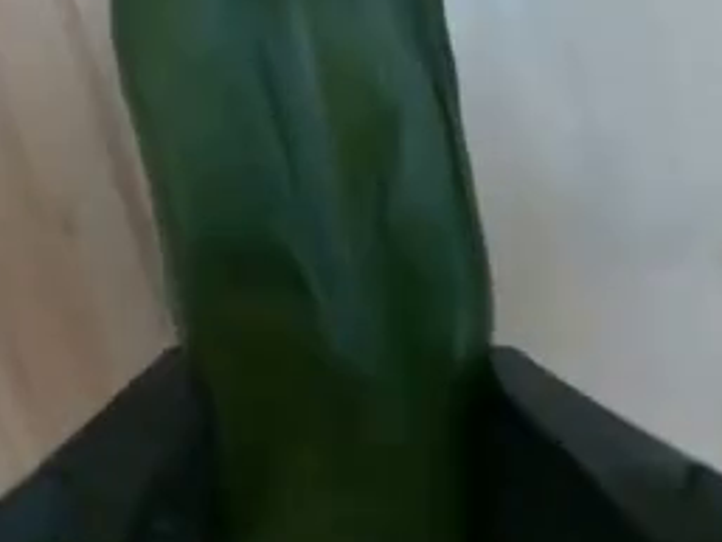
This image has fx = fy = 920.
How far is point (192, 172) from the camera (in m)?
0.094
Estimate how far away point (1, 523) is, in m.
0.064
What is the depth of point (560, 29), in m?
0.123
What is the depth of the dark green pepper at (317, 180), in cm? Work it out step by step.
Physical size ≈ 3.2 cm
Endpoints: (156, 196), (466, 166)
Apparent size = √((466 − 156)² + (196 − 166)²) = 311 px
Distance from the camera = focal length × physical size ÷ apparent size = 920 × 3.2 ÷ 311 = 9.5 cm
